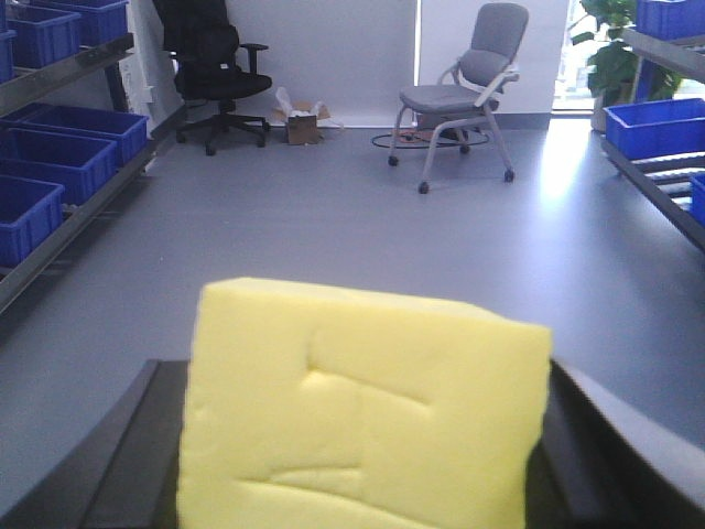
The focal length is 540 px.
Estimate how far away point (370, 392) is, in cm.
8.0
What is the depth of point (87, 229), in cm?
255.4
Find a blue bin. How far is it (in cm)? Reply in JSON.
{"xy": [30, 203], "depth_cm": 203.9}
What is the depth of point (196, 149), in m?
3.543
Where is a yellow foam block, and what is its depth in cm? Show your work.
Pixel: (346, 408)
Edge pixels: (187, 401), (539, 430)
Size in pixels = sqrt((539 - 187)^2 + (430 - 401)^2) = 353 px
Actual size: about 5.3 cm
Distance = focal length * actual size / size in pixels = 540 * 5.3 / 353 = 8.1 cm
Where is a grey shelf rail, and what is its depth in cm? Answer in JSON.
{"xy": [30, 85], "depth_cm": 194.6}
